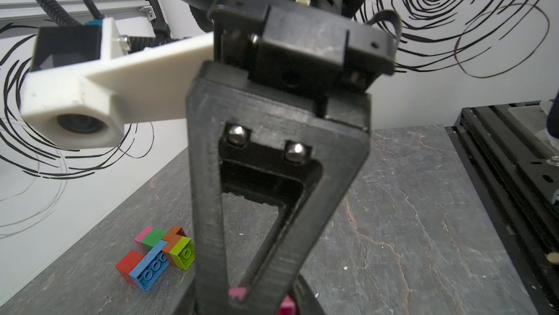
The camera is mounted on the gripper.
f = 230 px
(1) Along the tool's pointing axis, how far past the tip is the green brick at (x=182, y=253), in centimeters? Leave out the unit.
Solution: 19.2
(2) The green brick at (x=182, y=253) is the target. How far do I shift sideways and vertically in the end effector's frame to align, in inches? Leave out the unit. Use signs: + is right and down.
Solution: (-3.9, 7.5)
